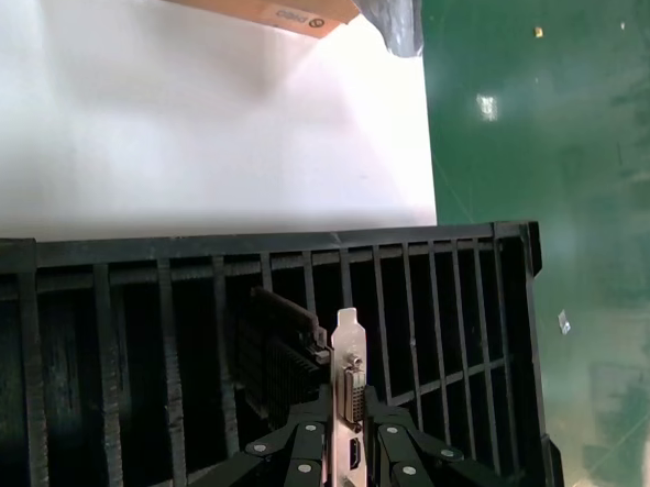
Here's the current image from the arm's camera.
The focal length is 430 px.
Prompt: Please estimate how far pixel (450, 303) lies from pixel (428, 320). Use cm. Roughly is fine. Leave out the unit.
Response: 4

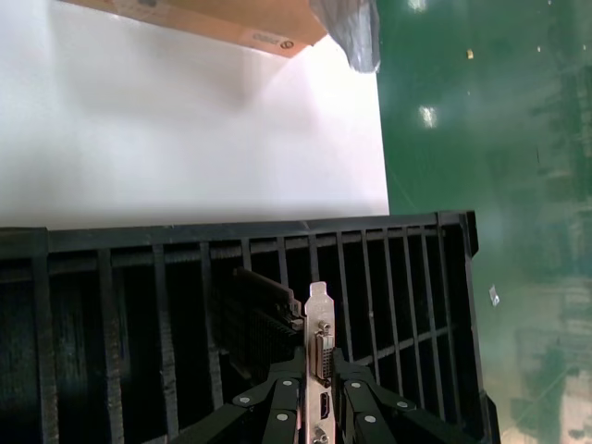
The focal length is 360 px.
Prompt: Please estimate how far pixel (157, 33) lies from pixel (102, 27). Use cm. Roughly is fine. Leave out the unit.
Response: 6

